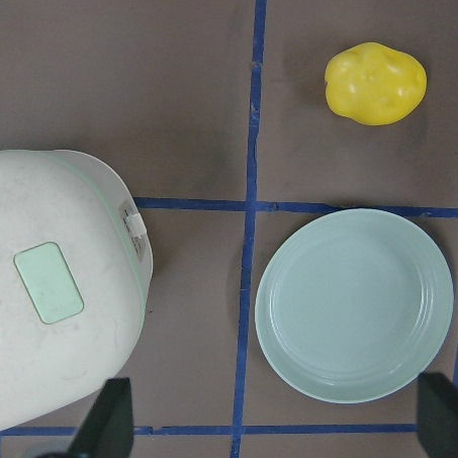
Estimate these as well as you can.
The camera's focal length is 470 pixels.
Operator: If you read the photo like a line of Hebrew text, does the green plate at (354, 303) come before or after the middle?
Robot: Before.
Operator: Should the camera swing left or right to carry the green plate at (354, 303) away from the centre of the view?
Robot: Left.
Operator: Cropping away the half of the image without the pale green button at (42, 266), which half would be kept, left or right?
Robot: Left.
